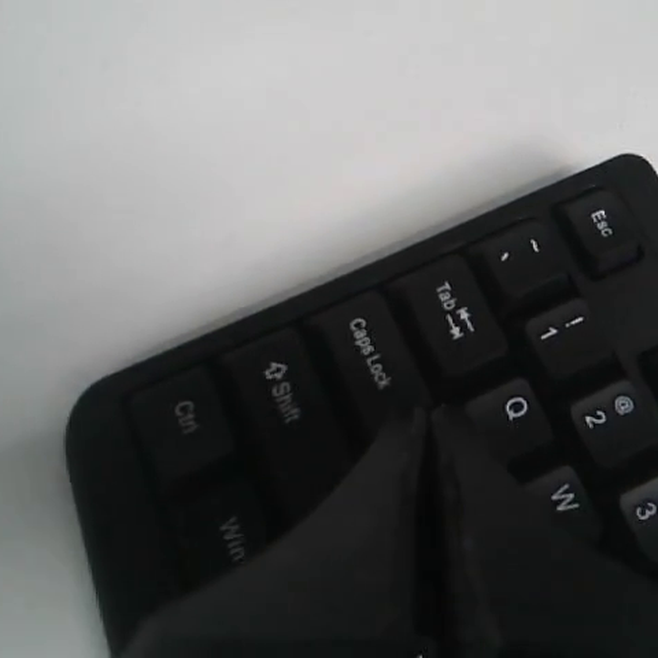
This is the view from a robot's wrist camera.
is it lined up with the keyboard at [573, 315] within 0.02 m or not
No.
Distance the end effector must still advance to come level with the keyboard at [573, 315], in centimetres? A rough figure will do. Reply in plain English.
The remaining forward travel before the fingers are even with the keyboard at [573, 315] is 3 cm.
